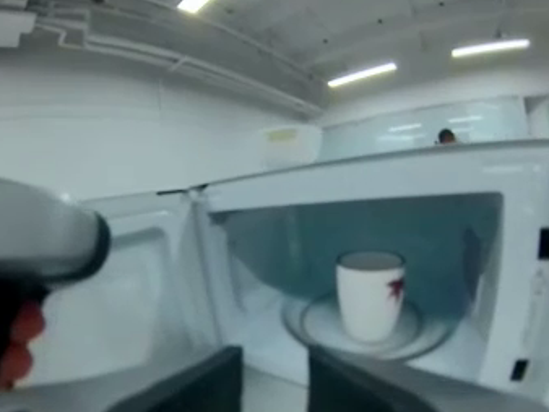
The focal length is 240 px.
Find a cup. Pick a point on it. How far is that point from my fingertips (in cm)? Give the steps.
Where the fingertips would meet: at (253, 345), depth ≈ 10.7 cm
Cup: at (369, 278), depth ≈ 23.5 cm
Ahead = object depth - fingertip depth = 23.5 - 10.7 = 12.8 cm
Right of the fingertips ≈ 10.9 cm
Down from the fingertips ≈ -0.5 cm
Straight-line distance = sqrt(ahead^2 + right^2 + down^2) = sqrt(12.8^2 + 10.9^2 + (-0.5)^2) = 16.8 cm
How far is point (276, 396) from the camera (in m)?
0.25
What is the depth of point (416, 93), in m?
4.18
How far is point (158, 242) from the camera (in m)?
0.24
